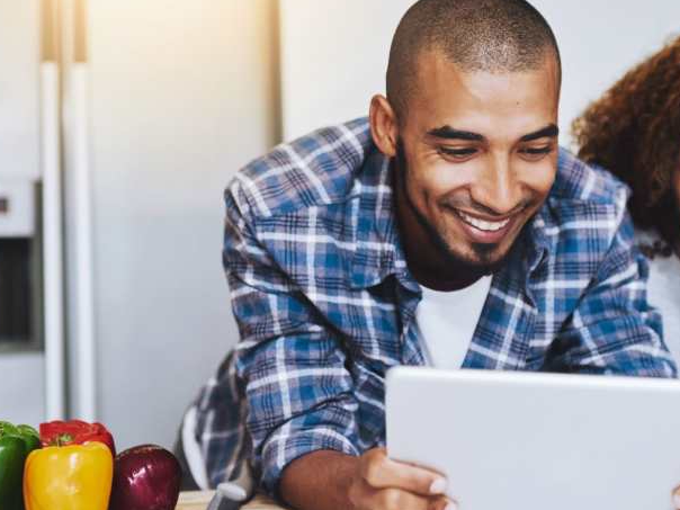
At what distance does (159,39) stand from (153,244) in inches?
15.0

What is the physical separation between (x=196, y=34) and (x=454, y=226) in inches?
53.5

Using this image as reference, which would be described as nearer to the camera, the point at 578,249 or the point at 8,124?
the point at 578,249

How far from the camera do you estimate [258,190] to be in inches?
38.4

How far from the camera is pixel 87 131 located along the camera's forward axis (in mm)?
2009

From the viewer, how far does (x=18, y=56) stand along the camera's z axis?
202 cm

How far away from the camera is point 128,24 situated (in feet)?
6.72

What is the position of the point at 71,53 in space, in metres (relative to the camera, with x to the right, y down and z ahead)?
(-0.49, -0.37, 2.03)

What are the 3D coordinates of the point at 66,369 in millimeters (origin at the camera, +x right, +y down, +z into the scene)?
(-494, 207, 2047)

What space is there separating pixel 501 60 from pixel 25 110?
1423 millimetres

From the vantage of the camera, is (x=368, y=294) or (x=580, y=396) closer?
(x=580, y=396)

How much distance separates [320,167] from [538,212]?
0.20 meters

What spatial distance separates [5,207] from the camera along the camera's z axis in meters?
2.02

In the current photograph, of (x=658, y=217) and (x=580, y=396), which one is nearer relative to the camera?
(x=580, y=396)

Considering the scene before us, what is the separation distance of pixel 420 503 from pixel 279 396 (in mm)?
267

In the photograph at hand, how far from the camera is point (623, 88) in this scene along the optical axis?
1398mm

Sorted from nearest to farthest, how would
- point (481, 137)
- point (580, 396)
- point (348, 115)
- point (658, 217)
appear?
point (580, 396)
point (481, 137)
point (658, 217)
point (348, 115)

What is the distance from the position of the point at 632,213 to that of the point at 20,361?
119 cm

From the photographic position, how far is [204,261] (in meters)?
2.08

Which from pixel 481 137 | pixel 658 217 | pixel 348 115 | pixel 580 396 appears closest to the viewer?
pixel 580 396

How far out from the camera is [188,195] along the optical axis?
6.80 feet

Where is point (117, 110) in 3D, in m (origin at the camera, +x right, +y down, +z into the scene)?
(-0.41, -0.26, 2.04)

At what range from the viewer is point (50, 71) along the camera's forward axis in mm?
1998
